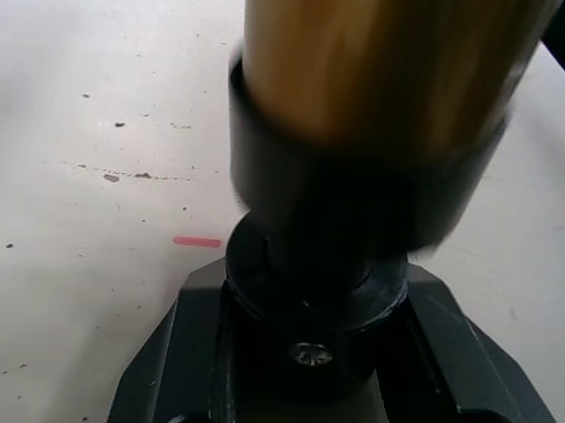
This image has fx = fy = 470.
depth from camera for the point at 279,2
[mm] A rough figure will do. 47
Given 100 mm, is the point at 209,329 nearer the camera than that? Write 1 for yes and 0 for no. 1
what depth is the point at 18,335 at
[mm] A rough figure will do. 89
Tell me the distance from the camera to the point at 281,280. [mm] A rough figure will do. 71
